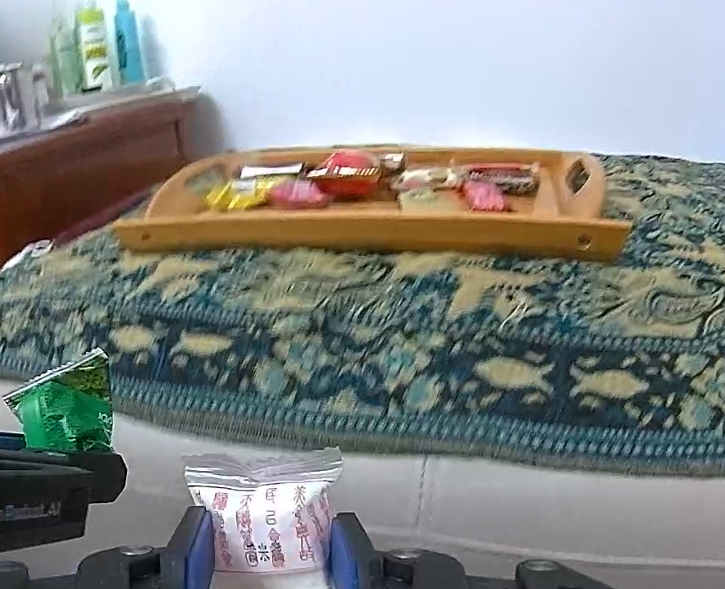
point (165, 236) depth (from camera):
17.7 in.
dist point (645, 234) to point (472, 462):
10.4 in.
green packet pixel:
(63, 408)
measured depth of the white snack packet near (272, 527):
5.1 in.
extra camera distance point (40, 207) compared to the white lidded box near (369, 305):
Not in frame.
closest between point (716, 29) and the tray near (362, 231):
The tray near (362, 231).
